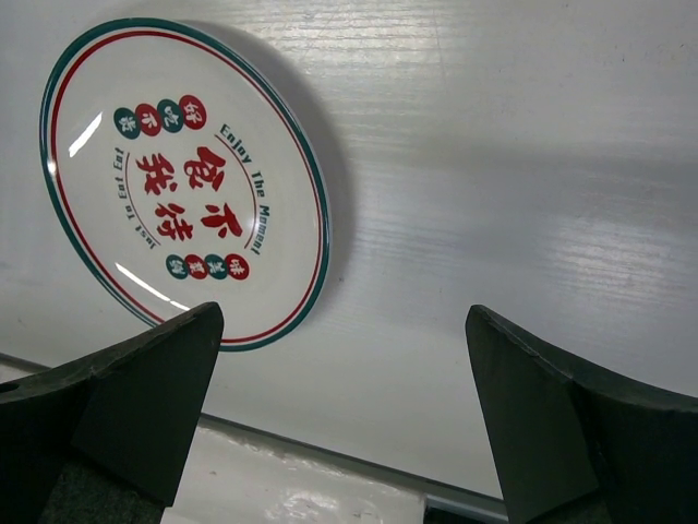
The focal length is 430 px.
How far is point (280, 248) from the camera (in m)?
0.227
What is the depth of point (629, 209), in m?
0.168
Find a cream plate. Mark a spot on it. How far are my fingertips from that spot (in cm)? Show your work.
Where the fingertips would meet: at (341, 314), depth ≈ 14.9 cm
Cream plate: at (182, 174), depth ≈ 22.7 cm
Forward = object depth - fingertip depth = 22.7 - 14.9 = 7.8 cm
Right of the fingertips ≈ -8.8 cm
Down from the fingertips ≈ -6.4 cm
Straight-line distance = √(forward² + right² + down²) = √(7.8² + (-8.8)² + (-6.4)²) = 13.4 cm
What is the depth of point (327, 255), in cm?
21.4
